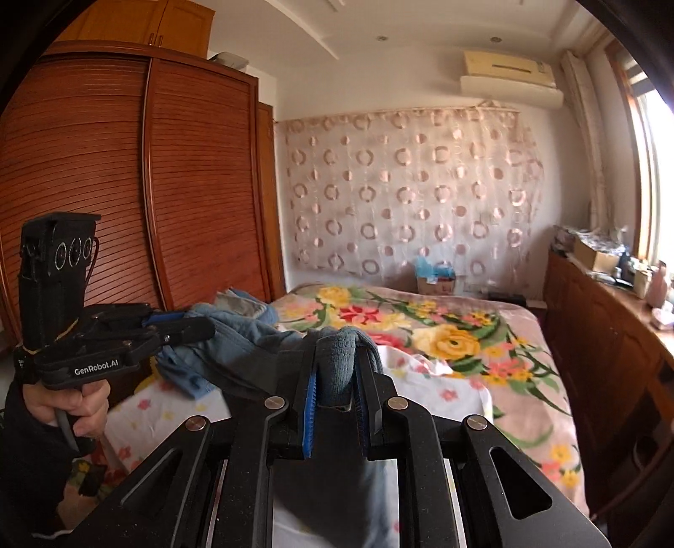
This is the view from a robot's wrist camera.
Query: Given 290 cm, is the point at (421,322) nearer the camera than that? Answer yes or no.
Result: Yes.
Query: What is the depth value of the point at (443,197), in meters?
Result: 1.853 m.
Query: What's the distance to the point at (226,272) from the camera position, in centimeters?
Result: 122.0 cm.
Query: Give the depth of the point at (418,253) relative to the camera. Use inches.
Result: 82.0 in.
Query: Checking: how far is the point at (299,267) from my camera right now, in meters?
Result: 2.561 m.
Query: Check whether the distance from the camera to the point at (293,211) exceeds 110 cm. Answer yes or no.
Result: Yes.
